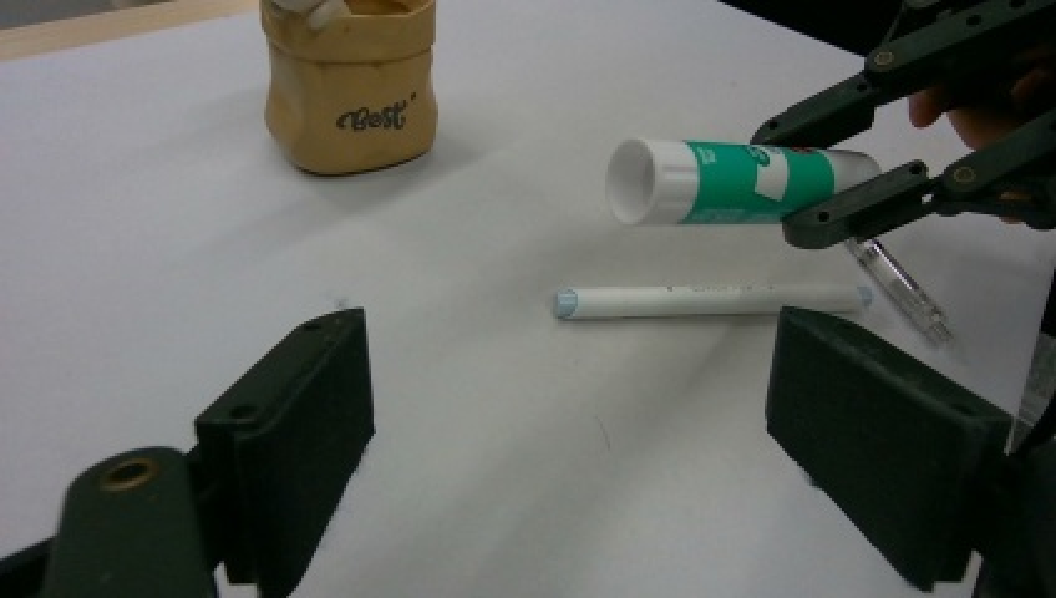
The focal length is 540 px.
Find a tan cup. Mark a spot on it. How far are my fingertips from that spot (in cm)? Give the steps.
Where the fingertips would meet: pixel (576, 330), depth ≈ 11.2 cm
Tan cup: pixel (349, 83), depth ≈ 23.4 cm
Ahead = object depth - fingertip depth = 23.4 - 11.2 = 12.2 cm
Right of the fingertips ≈ -8.7 cm
Down from the fingertips ≈ -10.0 cm
Distance = sqrt(ahead^2 + right^2 + down^2) = sqrt(12.2^2 + (-8.7)^2 + (-10.0)^2) = 18.0 cm
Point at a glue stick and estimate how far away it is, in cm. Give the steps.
Pixel: (726, 183)
Edge pixels: (740, 222), (743, 145)
Size in pixels = sqrt((743 - 740)^2 + (222 - 145)^2) = 77 px
Real size ≈ 2.2 cm
Depth = focal length * real size / size in pixels = 540 * 2.2 / 77 = 15.4 cm
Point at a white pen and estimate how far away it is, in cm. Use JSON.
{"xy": [708, 300], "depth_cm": 22.7}
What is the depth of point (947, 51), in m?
0.159
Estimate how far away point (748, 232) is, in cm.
28.1
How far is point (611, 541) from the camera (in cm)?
16.4
